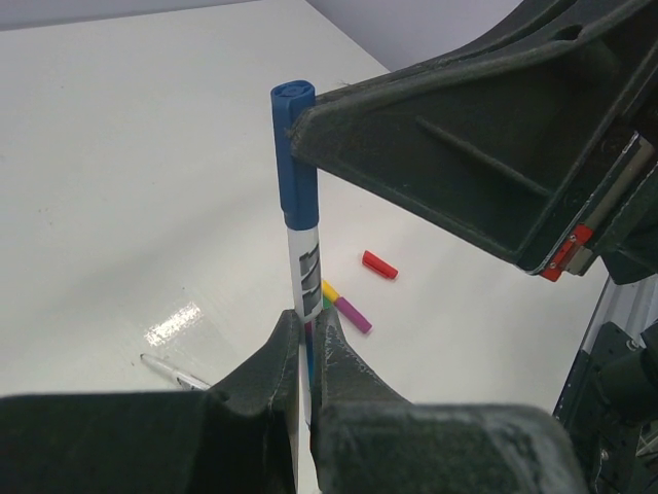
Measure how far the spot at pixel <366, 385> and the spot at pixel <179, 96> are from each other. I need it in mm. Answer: 485
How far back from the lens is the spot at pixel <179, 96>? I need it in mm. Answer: 473
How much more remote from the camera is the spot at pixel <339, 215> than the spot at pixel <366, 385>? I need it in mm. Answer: 374
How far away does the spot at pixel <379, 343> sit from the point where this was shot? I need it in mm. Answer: 379
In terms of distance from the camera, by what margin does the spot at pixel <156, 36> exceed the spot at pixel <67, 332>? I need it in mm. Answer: 233
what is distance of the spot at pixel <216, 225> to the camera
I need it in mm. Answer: 389
